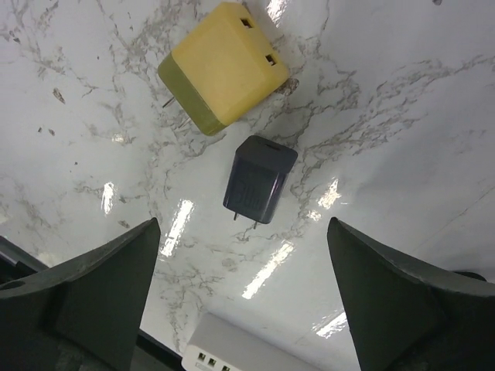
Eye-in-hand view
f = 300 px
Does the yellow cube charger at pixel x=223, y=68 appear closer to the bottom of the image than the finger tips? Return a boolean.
False.

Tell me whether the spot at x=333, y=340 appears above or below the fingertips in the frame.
Below.

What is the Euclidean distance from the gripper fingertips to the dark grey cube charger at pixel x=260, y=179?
2.6 centimetres.

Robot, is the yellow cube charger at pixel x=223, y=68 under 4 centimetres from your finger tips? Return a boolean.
False

